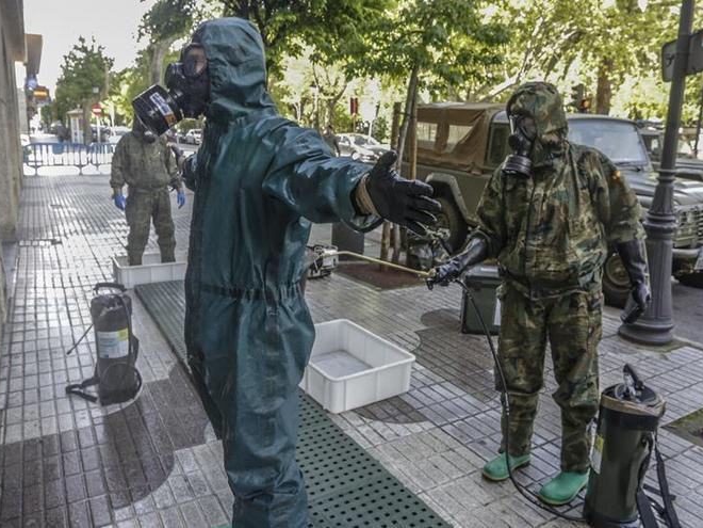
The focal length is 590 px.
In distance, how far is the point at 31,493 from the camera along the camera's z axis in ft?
9.99

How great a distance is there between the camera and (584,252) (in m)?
2.91

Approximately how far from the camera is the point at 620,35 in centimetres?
1382

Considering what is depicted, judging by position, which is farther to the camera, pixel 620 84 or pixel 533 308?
pixel 620 84

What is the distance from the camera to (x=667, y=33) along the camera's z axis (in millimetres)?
14295

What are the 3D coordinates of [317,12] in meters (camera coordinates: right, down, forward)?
(-0.44, -3.31, 7.76)

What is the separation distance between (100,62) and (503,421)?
50.8 metres

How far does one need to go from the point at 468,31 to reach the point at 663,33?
1003 centimetres

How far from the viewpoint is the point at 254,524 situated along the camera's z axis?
214cm

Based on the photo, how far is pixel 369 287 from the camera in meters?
7.30

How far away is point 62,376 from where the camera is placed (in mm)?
4438

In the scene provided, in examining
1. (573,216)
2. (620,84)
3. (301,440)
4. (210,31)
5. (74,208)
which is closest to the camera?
(210,31)

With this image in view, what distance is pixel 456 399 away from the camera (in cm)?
432

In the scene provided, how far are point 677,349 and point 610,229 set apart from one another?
10.4 ft

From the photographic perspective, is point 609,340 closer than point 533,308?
No

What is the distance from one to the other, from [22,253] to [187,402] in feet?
18.7

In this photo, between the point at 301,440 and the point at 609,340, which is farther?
the point at 609,340

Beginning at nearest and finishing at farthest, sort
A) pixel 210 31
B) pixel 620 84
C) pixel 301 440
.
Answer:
1. pixel 210 31
2. pixel 301 440
3. pixel 620 84

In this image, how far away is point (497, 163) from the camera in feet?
27.1

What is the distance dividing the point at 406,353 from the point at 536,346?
140 centimetres

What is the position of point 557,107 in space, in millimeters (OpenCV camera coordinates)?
(1022, -776, 2912)

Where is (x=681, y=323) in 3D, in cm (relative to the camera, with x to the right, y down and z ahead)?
(374, 68, 665)

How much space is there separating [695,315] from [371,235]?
5994mm
